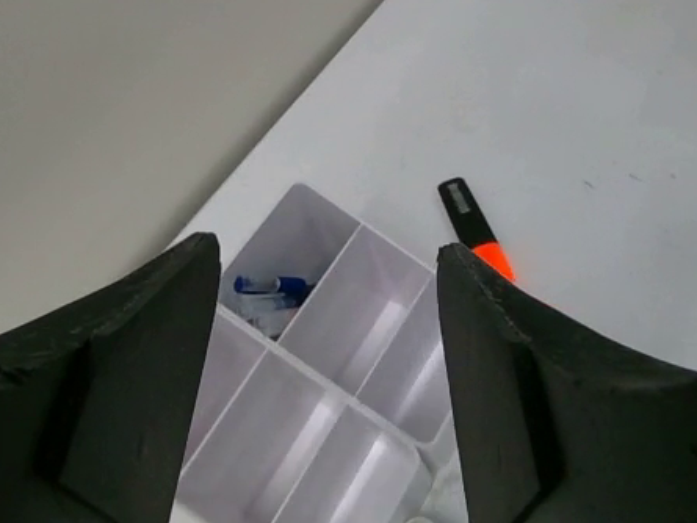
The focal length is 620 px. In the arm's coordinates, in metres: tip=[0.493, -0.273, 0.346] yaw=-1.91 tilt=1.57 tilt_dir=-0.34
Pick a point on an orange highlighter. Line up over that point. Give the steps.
Orange highlighter: at (465, 216)
Spot straight below the gripper: (462, 518)
Offset right in the image ≈ 0.028 m
Offset up in the image ≈ 0.216 m
Image right, in the arm's axes = (cos(yaw), sin(yaw)) = (cos(-1.91), sin(-1.91)) = (-0.333, -0.943)
Image up, in the arm's axes = (-sin(yaw), cos(yaw)) = (0.943, -0.333)
Move = offset right * image right + offset up * image up = 0.028 * (-0.333, -0.943) + 0.216 * (0.943, -0.333) = (0.194, -0.098) m
New position = tip + move = (0.493, -0.273) + (0.194, -0.098) = (0.687, -0.371) m
Distance to move = sqrt(0.194^2 + (-0.098)^2) = 0.217 m
Lined up already (within 0.02 m)? 0.217 >= 0.02, so no
